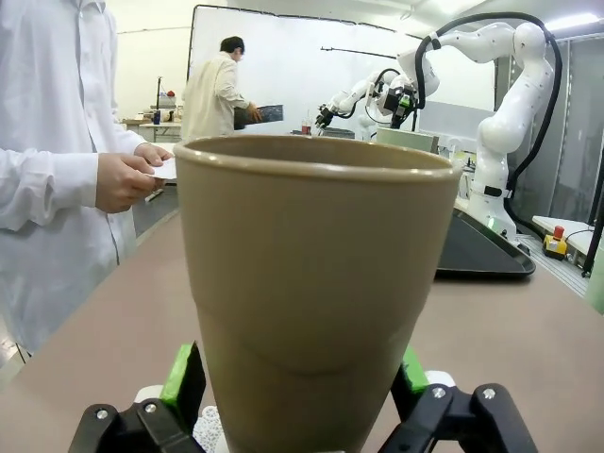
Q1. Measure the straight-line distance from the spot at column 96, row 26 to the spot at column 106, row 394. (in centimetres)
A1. ~58.8 centimetres

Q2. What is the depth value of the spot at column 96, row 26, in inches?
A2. Its depth is about 17.8 inches.

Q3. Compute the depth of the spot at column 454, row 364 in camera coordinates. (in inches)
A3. That's 9.6 inches.

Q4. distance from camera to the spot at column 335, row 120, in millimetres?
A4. The depth is 2765 millimetres.

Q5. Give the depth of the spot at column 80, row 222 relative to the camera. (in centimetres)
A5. Depth: 45.3 centimetres.

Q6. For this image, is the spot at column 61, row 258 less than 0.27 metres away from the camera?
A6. No.

